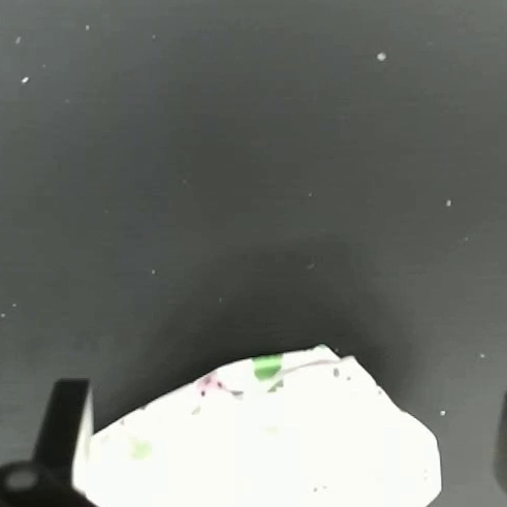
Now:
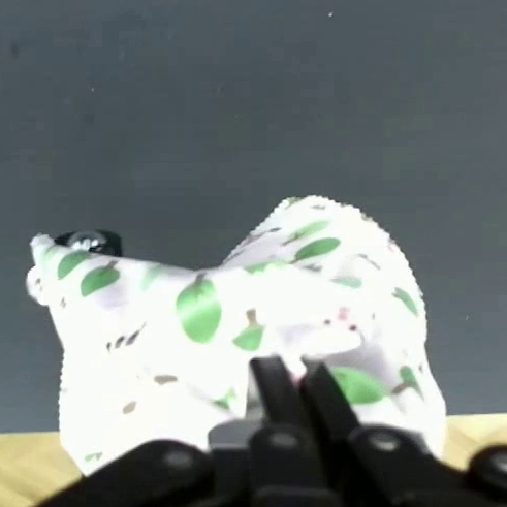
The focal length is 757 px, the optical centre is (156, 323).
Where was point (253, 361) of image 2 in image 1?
moved
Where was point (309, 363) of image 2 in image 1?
moved
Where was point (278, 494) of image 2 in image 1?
on the gripper
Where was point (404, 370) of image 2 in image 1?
moved
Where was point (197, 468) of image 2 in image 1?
on the gripper
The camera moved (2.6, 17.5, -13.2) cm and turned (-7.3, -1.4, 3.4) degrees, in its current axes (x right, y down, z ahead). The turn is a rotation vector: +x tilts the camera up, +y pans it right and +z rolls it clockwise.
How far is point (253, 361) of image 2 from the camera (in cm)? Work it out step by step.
In image 1: it moved, so can't triangulate
Depth ≈ 16.6 cm
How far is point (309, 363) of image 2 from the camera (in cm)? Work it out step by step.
In image 1: it moved, so can't triangulate
Depth ≈ 16.6 cm
